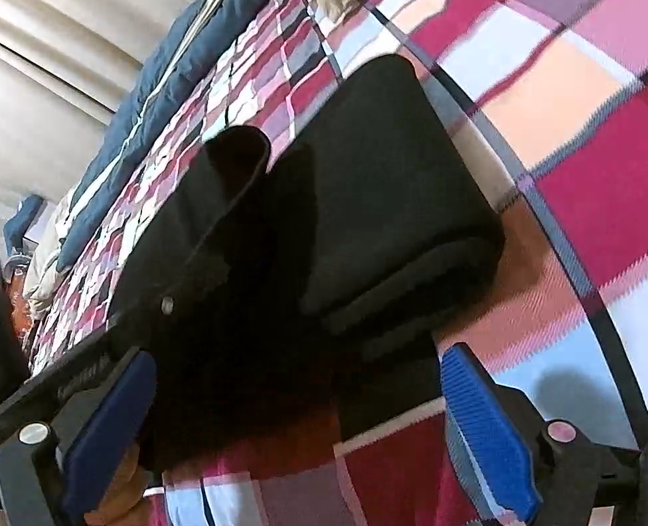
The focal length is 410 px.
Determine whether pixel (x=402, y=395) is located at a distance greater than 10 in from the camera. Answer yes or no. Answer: No
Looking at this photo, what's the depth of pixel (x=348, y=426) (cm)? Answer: ~18.8 cm
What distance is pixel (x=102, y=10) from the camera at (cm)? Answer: ~131.0 cm
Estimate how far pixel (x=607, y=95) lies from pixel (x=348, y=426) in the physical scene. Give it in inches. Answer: ~7.8 in
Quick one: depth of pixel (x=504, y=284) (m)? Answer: ~0.158 m
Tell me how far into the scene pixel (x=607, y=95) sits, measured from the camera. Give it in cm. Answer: ~14.1 cm
